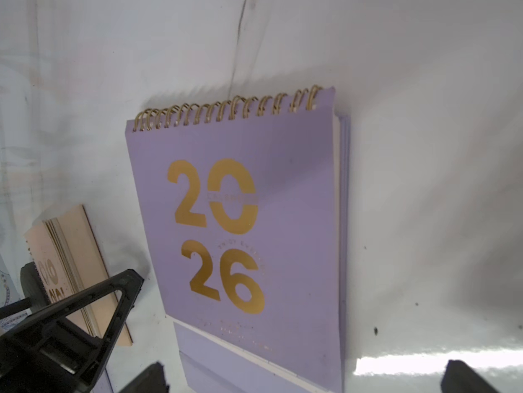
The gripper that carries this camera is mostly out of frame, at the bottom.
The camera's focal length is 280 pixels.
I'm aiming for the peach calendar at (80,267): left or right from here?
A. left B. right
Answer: A
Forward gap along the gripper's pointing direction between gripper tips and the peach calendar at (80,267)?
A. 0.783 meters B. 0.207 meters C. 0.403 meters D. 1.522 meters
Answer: B
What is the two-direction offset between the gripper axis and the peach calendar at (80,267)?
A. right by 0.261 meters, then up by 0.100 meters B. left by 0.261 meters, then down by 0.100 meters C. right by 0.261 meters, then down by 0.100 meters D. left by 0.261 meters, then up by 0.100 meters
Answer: B
